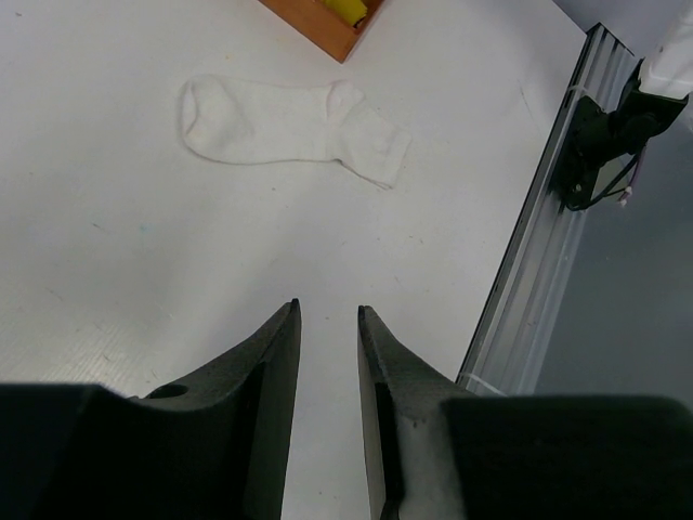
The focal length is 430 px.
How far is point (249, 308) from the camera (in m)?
0.40
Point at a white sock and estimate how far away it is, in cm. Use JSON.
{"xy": [236, 121], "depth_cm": 42.5}
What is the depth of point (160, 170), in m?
0.40
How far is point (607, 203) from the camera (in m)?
0.65
